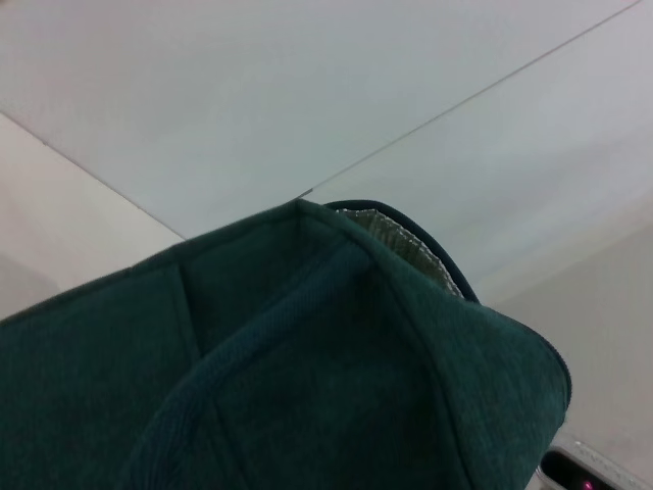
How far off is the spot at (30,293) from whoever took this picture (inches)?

14.1

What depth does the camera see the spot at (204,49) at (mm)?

446

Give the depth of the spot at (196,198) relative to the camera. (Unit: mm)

599

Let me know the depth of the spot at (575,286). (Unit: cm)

157.8

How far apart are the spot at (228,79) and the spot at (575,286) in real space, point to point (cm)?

133.0

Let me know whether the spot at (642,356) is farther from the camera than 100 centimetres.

yep

